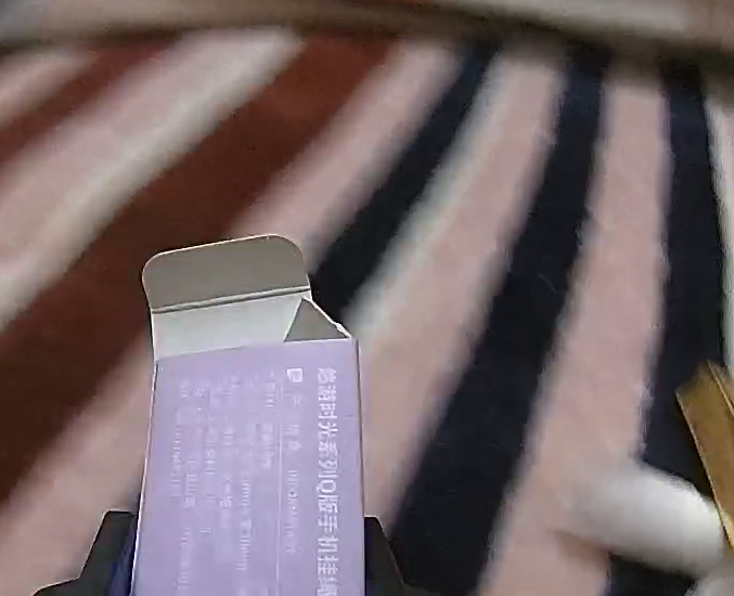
(1) In three-dimensional space, how far apart are the point seen at (649, 516) and the lilac carton seen at (248, 581)?
Solution: About 0.126 metres
(2) Let me know whether the lilac carton seen at (248, 581) is farther from the camera than 0.15 metres.
Solution: No
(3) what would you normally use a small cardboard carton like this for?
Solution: it's normally used for packaging and protecting a small product.
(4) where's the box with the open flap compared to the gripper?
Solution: it's between the gripper's dark jaws.
(5) The spot at pixel (287, 544) and the point seen at (649, 516): which one is nearer to the camera?
Solution: The spot at pixel (287, 544)
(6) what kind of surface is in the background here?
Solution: it's a soft-looking striped fabric in pink, rust brown, dark navy and off-white.
(7) Distance of the spot at pixel (639, 5) relative to the spot at pixel (448, 526)?
Solution: About 0.327 metres
